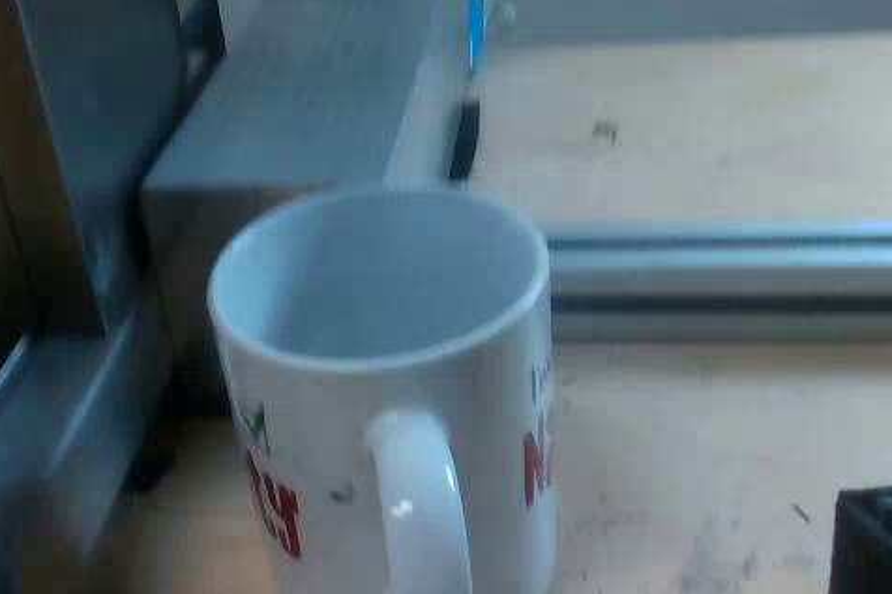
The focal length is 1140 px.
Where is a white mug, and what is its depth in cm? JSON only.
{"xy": [379, 315], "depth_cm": 31.8}
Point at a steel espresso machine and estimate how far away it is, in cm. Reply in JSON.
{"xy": [30, 147], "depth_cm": 30.9}
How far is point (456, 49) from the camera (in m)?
0.529
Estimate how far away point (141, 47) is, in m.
0.371
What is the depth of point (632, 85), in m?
0.577
